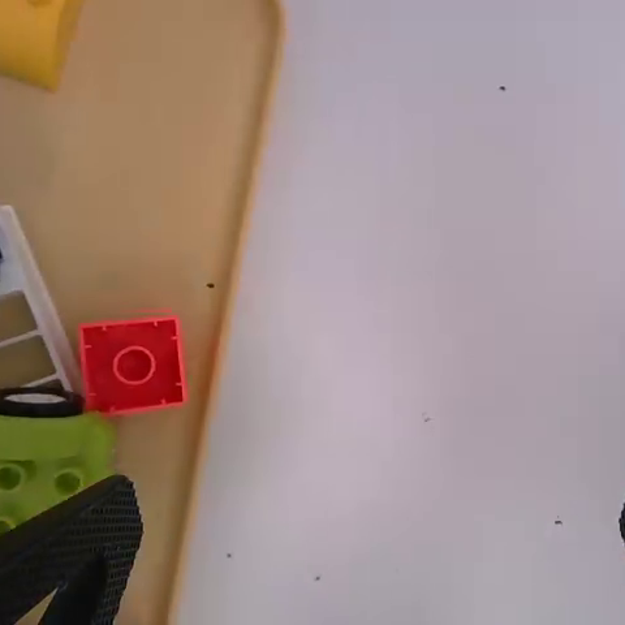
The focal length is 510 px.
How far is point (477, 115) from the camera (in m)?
0.262
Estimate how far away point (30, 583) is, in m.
0.067
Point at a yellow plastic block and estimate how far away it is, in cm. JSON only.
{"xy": [12, 38], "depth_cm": 17.2}
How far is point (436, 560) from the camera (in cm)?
23.9
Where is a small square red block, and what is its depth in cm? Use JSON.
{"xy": [130, 358], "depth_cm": 17.4}
